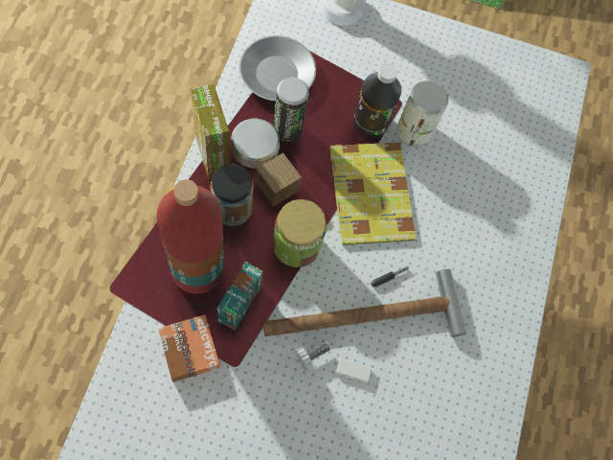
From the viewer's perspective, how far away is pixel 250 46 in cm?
135.3

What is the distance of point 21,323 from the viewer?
6.245ft

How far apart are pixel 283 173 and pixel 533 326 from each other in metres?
0.492

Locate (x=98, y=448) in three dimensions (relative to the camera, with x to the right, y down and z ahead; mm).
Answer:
(-312, 328, 1096)

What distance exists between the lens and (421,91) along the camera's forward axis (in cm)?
123.5

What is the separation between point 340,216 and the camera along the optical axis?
4.131ft

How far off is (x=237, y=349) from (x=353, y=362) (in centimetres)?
18.8

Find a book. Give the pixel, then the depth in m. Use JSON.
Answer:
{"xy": [372, 194], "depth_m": 1.280}

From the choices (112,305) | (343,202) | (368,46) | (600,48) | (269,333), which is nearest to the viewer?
(269,333)

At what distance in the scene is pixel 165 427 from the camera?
3.659ft

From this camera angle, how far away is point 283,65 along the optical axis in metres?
1.367

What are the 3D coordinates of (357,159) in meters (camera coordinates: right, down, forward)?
(0.091, -0.126, 1.302)

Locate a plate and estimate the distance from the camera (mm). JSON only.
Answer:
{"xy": [275, 64], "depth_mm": 1366}

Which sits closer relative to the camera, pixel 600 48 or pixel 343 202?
pixel 343 202

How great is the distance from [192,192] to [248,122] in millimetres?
387

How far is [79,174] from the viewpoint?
2.071 metres

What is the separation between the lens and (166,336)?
3.725 ft

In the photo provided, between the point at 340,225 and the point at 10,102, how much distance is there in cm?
132.9
